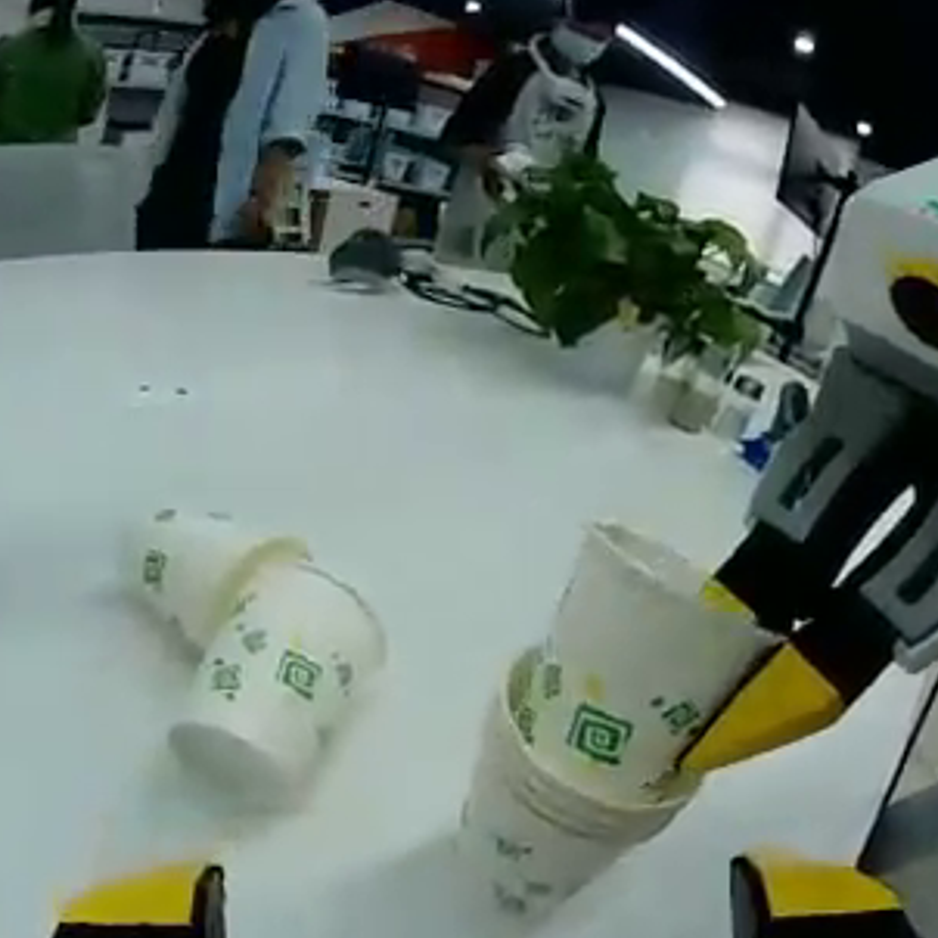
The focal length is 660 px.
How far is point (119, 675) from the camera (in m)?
0.275
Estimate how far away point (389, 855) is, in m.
0.248
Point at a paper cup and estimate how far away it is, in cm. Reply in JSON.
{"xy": [647, 656], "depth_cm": 16.9}
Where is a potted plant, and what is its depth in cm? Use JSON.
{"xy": [604, 259], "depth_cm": 71.8}
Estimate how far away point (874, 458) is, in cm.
16.2
